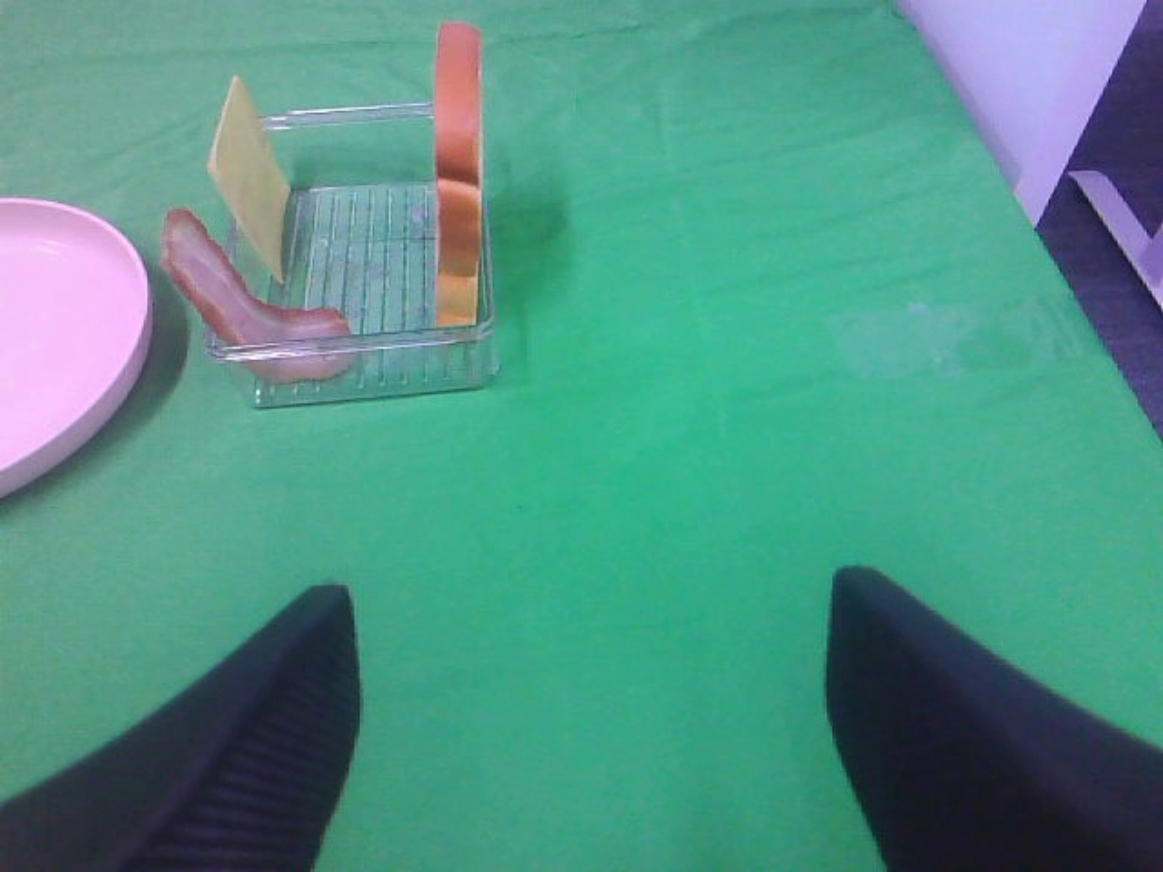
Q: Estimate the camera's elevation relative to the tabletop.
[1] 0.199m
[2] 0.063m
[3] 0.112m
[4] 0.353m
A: 4
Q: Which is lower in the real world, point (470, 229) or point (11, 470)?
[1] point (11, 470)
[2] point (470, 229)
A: 1
